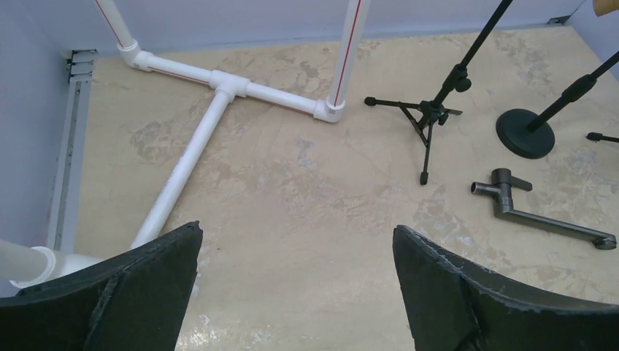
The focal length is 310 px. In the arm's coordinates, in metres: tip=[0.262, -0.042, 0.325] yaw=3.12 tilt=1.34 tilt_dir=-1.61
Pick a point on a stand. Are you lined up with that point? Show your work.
Stand: pixel (435, 113)
Going straight down, the gripper lands at: (285, 307)
Error right in the picture ≈ 0.231 m
Error up in the picture ≈ 0.291 m
Picture right, in the arm's axes = (cos(yaw), sin(yaw)) = (cos(3.12), sin(3.12)) = (-1.000, 0.022)
Picture up, in the arm's axes = (-sin(yaw), cos(yaw)) = (-0.022, -1.000)
Move = error right × picture right + error up × picture up = 0.231 × (-1.000, 0.022) + 0.291 × (-0.022, -1.000) = (-0.237, -0.286) m
Target = tip + move = (0.262, -0.042) + (-0.237, -0.286) = (0.025, -0.328) m
Distance to move = √((-0.237)² + (-0.286)²) = 0.371 m
Lined up (within 0.02 m)? 0.371 ≥ 0.02, so no
